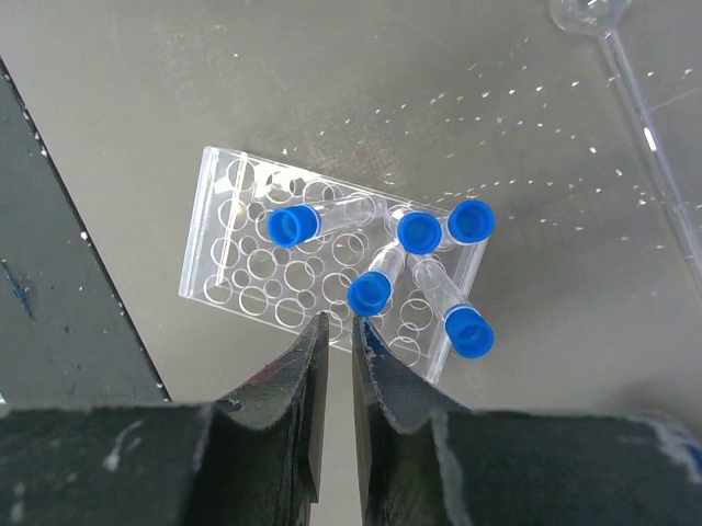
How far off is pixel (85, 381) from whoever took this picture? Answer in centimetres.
27.3 cm
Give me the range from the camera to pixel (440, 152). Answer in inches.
8.2 in
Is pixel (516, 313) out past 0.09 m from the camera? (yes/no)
yes
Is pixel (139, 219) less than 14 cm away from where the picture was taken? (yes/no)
no
